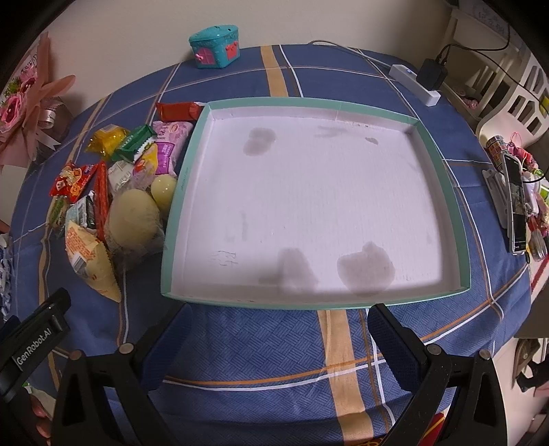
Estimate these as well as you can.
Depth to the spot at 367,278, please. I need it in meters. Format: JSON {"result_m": 0.177}
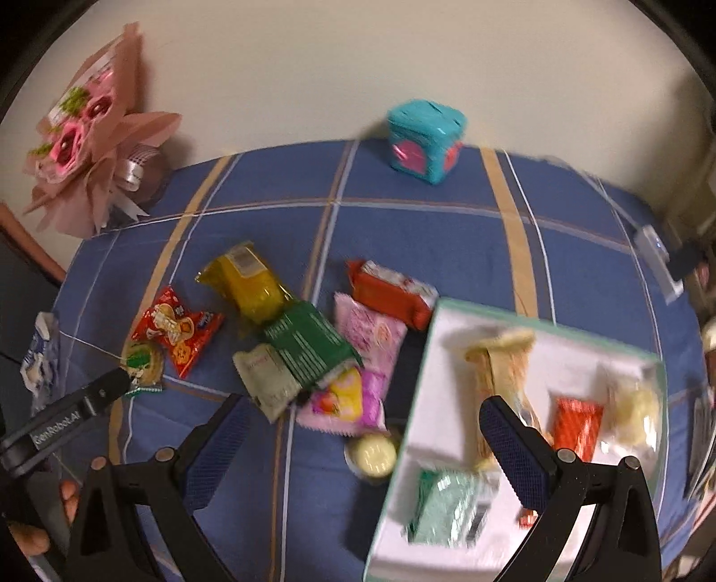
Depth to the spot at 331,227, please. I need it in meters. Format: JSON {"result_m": 0.285}
